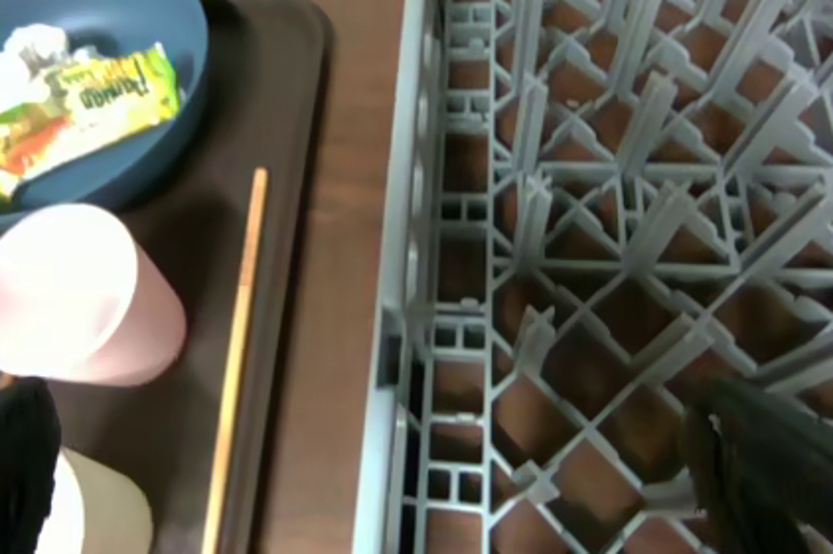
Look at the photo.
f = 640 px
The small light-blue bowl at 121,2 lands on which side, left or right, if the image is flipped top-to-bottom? left
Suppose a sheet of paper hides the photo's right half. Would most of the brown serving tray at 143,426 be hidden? no
